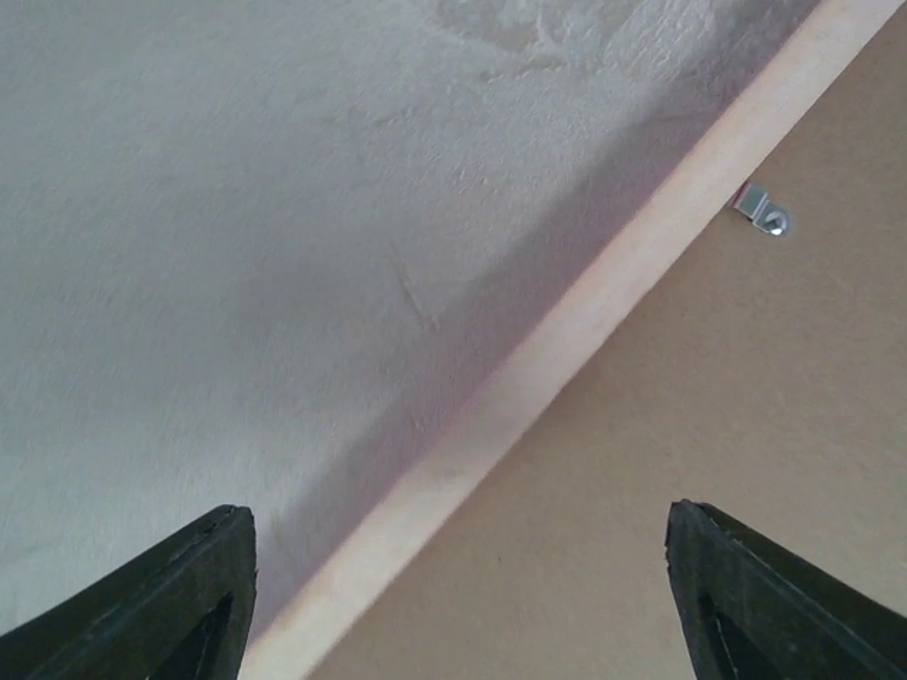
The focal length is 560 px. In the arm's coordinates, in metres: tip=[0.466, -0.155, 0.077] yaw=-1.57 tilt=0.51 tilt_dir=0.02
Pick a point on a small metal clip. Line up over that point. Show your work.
Small metal clip: at (751, 201)
Spot straight below the gripper: (465, 489)
Gap right in the picture ≈ 0.077 m
Gap up in the picture ≈ 0.073 m
Picture right, in the arm's axes = (cos(yaw), sin(yaw)) = (cos(-1.57), sin(-1.57)) = (0.001, -1.000)
Picture up, in the arm's axes = (-sin(yaw), cos(yaw)) = (1.000, 0.001)
Move = gap right · picture right + gap up · picture up = 0.077 · (0.001, -1.000) + 0.073 · (1.000, 0.001) = (0.073, -0.077) m
Target = tip + move = (0.466, -0.155) + (0.073, -0.077) = (0.539, -0.232) m
Distance to move = √(0.073² + (-0.077)²) = 0.106 m
Lined up before the move (within 0.02 m)? 0.106 ≥ 0.02, so no
